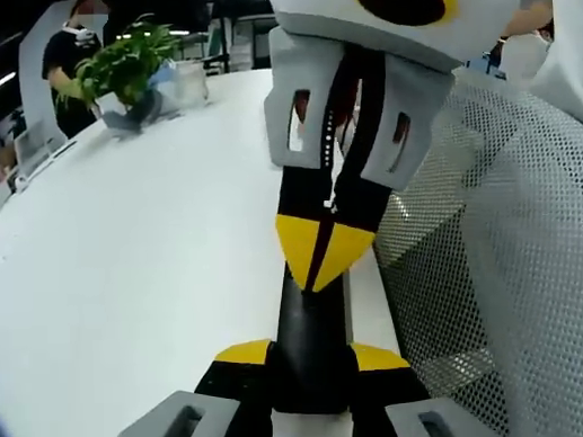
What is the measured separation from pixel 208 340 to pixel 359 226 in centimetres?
11.5

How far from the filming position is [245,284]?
0.163 metres

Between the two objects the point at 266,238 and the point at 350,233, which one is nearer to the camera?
the point at 350,233

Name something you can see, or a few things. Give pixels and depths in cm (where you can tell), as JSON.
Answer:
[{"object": "potted plant", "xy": [127, 64]}, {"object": "white counter", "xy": [132, 261], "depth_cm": 18.1}, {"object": "black remote control", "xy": [309, 323], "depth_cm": 11.9}]

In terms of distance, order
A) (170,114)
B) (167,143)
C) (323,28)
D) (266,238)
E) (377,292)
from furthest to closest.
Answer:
1. (170,114)
2. (167,143)
3. (266,238)
4. (377,292)
5. (323,28)

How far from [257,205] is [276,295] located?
0.101 meters

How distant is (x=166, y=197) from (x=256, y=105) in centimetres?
37.7

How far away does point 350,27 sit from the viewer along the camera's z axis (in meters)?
0.063

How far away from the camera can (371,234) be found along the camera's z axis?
0.116 meters

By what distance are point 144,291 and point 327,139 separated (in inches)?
6.76

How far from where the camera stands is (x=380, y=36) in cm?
6.4

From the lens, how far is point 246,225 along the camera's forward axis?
0.685 ft

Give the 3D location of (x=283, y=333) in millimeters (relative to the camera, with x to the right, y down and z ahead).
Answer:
(-5, 62, 118)

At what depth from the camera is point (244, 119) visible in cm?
44.0

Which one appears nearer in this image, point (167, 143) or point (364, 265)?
point (364, 265)

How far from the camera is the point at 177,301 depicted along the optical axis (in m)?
0.152

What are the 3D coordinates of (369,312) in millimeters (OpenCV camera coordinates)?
(49, 60, 138)

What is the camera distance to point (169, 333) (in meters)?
0.133
